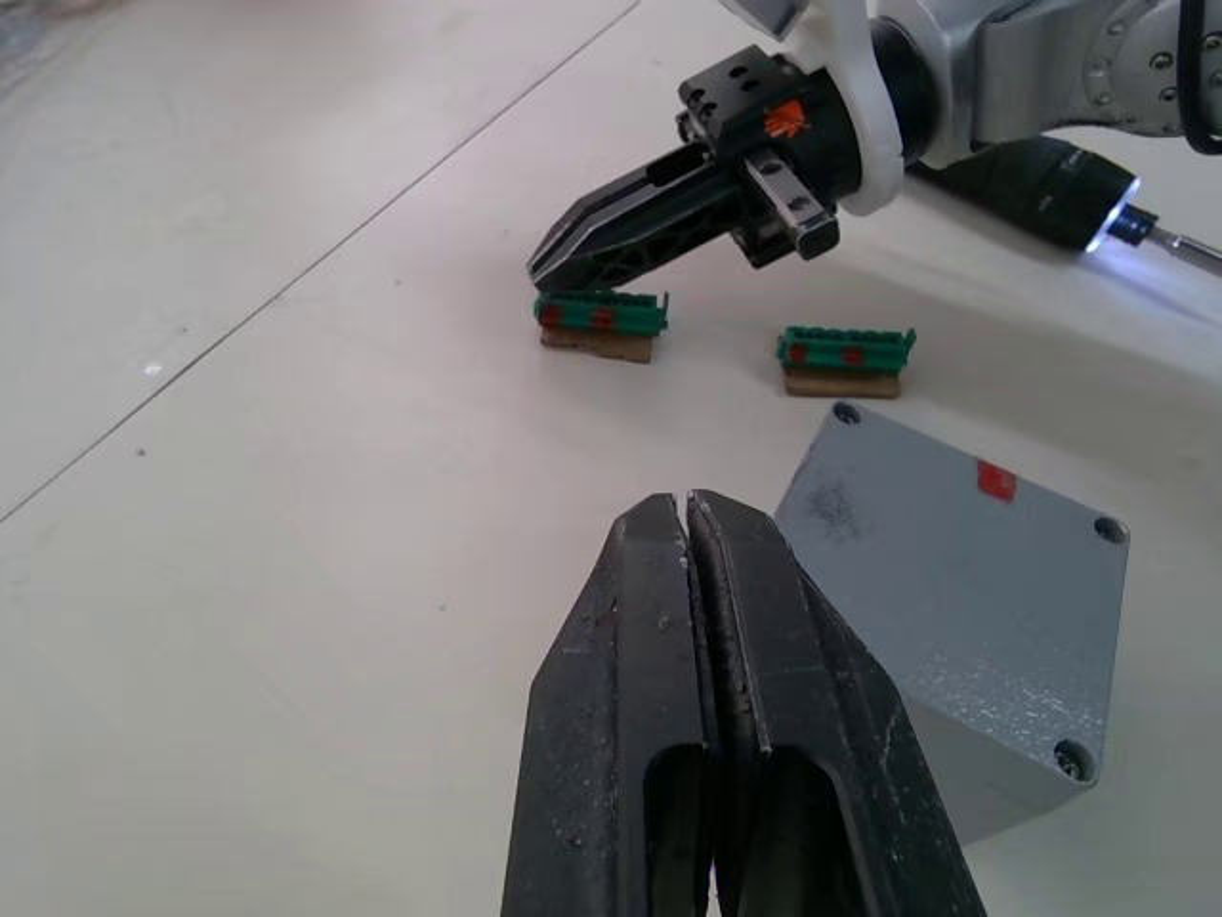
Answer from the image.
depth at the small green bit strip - 272 millimetres
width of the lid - 76 millimetres
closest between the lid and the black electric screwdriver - the lid
